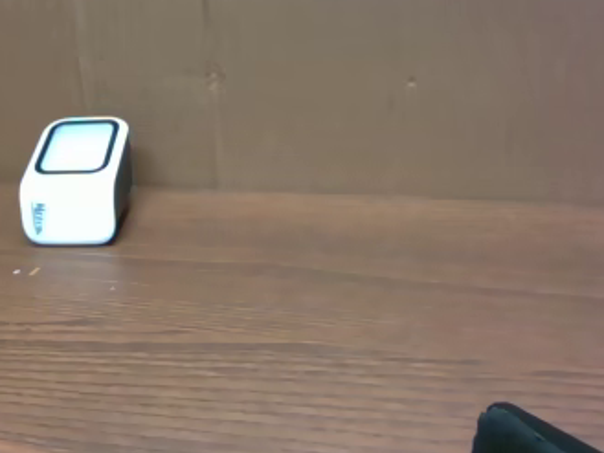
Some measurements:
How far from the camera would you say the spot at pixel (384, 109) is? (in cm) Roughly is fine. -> 61 centimetres
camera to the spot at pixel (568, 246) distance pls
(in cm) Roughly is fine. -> 55 centimetres
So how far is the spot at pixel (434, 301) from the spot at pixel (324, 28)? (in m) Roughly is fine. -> 0.28 metres
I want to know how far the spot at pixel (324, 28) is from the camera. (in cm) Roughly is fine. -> 58 centimetres
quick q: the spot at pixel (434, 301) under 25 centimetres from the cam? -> No
